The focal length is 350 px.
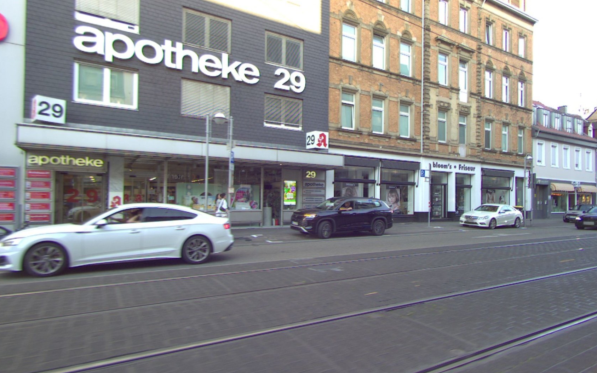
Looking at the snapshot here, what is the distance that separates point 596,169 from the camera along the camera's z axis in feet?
119

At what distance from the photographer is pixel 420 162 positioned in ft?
74.6

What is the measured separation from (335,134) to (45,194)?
44.3 feet

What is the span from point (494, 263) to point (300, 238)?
6.92m

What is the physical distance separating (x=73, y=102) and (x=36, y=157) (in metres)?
2.35

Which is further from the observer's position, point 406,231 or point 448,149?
point 448,149

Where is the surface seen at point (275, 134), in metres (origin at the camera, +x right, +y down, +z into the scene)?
(-1.14, -2.50, 17.60)

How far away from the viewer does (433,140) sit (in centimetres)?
2334

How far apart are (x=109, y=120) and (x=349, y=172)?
1383 cm

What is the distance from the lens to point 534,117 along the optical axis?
3232 cm

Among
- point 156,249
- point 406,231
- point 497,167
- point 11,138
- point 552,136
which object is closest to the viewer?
point 156,249

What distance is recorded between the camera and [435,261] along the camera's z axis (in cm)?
779

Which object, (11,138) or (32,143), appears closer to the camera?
(32,143)

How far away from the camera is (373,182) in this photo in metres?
21.1

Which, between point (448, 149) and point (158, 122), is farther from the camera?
point (448, 149)

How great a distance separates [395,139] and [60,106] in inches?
682

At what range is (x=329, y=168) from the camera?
19267 mm

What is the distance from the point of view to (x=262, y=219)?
1782 centimetres

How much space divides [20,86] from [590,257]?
1842 centimetres

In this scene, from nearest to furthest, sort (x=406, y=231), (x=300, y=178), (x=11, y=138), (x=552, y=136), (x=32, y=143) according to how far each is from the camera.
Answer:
(x=32, y=143)
(x=11, y=138)
(x=406, y=231)
(x=300, y=178)
(x=552, y=136)

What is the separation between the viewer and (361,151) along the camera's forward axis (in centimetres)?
2045

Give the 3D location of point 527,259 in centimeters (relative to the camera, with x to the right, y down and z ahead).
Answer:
(534, 165, 802)

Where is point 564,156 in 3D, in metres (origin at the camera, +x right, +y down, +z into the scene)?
(25.66, -2.76, 33.15)
